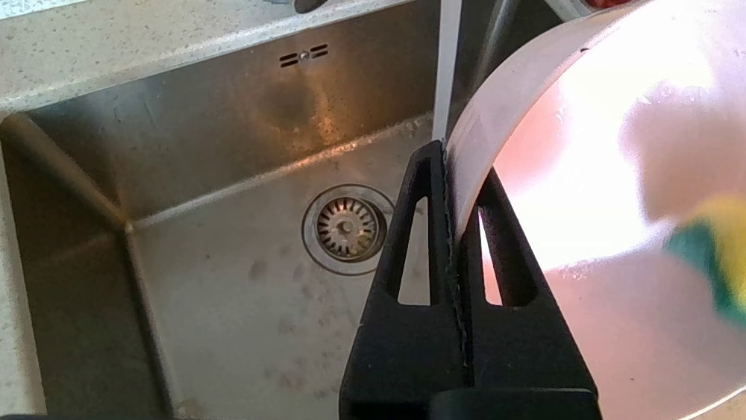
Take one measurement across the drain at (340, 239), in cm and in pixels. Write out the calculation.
Actual span ≈ 11.1 cm
Edge pixels: (331, 271), (357, 185)
Span in pixels = sqrt((357 - 331)^2 + (271 - 185)^2) = 90 px
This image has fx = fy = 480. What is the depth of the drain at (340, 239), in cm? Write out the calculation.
Distance from the camera = focal length * actual span / span in pixels = 480 * 11.1 / 90 = 59.2 cm
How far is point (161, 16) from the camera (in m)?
0.42
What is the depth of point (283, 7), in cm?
44.1
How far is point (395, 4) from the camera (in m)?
0.47
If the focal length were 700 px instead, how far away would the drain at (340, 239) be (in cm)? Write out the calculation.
Distance from the camera = focal length * actual span / span in pixels = 700 * 11.1 / 90 = 86.3 cm
